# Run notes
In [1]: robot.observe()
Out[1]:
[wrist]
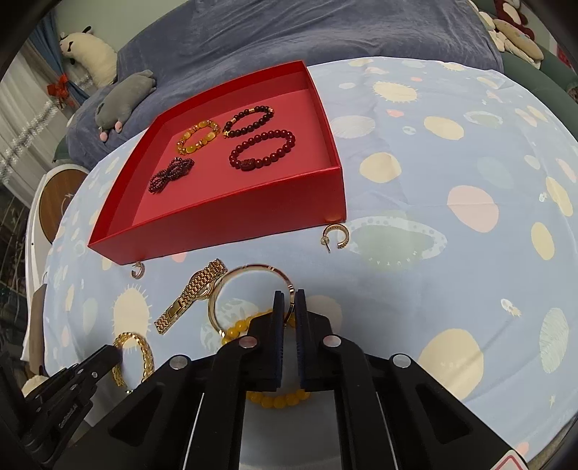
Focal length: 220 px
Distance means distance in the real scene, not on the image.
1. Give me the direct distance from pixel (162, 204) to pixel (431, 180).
Approximately 267 millimeters.
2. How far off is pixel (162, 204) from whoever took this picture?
Approximately 222 millimeters.
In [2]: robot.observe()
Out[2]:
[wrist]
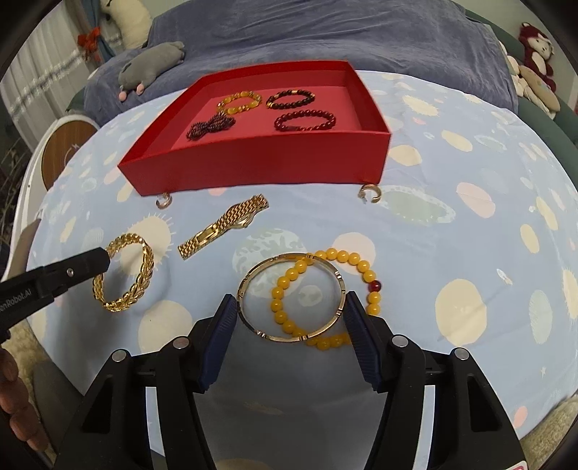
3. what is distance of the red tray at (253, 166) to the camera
Approximately 166 millimeters.
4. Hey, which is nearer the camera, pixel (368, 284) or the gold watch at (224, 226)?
Pixel (368, 284).
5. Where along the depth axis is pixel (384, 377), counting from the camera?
Approximately 61 millimeters.
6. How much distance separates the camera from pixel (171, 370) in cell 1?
Approximately 61 millimeters.
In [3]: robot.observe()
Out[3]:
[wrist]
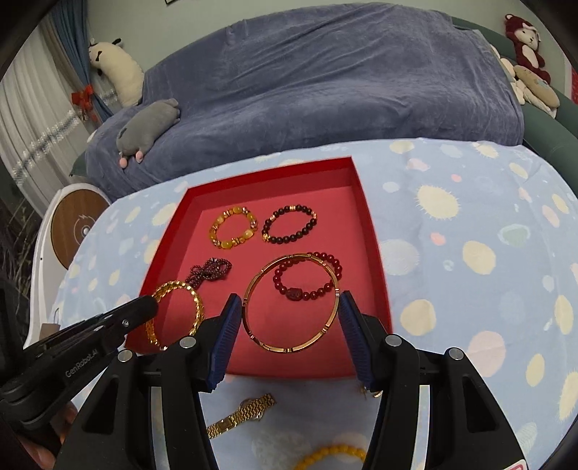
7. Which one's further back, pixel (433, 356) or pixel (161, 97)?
Pixel (161, 97).
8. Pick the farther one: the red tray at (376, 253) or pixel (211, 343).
The red tray at (376, 253).
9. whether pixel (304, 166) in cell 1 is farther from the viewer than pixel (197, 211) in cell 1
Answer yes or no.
Yes.
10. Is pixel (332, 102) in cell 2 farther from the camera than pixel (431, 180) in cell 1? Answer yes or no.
Yes.
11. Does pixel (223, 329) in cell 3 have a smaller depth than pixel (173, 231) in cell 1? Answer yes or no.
Yes.
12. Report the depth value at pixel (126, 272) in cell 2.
Approximately 156 millimeters.
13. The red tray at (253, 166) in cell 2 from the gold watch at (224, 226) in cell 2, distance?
Approximately 51 millimeters.
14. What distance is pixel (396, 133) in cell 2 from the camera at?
Approximately 211 millimeters.
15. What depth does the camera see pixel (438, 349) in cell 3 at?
Approximately 146 millimeters.
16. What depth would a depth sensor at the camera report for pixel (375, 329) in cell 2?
Approximately 84 millimeters.
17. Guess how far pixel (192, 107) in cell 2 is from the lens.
Approximately 272 millimeters.
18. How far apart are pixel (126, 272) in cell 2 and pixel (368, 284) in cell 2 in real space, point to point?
Approximately 192 millimeters.
